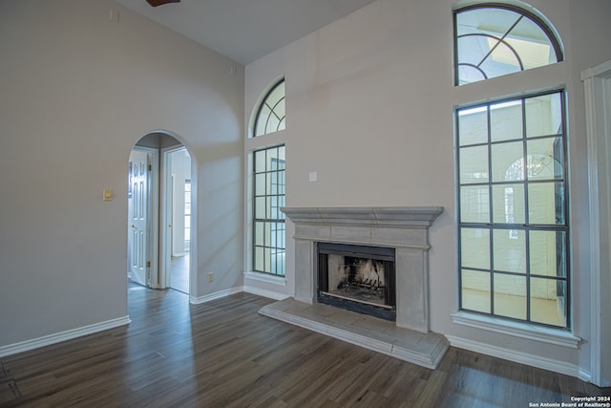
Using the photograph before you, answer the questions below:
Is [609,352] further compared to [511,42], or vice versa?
[511,42]

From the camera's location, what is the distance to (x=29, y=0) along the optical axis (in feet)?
8.80

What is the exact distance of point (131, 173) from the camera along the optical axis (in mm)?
5309

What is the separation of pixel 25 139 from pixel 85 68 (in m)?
0.95

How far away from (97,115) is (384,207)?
3204 millimetres

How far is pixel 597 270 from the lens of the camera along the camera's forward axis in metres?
2.04

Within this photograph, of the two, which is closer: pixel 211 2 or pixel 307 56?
pixel 211 2

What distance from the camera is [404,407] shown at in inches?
73.1

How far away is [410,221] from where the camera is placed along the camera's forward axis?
2830mm

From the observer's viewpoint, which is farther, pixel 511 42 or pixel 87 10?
pixel 87 10

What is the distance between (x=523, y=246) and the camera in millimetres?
2465

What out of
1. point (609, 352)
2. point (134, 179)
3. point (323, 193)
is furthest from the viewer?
point (134, 179)

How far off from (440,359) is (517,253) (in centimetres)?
113

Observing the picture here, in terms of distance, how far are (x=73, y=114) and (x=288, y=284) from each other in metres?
3.14

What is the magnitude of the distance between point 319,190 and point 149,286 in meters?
3.39

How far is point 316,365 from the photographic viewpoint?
2.38 m

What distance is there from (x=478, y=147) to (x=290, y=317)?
8.61 ft

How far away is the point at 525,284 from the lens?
8.05ft

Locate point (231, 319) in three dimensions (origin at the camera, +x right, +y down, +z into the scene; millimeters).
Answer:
(-872, 1361, 3369)

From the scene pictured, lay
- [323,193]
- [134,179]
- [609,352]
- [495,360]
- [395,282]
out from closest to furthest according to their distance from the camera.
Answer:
[609,352] → [495,360] → [395,282] → [323,193] → [134,179]

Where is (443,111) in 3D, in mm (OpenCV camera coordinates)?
(1333, -895, 2764)

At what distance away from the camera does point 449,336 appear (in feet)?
8.84

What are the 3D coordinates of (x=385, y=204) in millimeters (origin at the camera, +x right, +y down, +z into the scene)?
(869, 0, 3119)
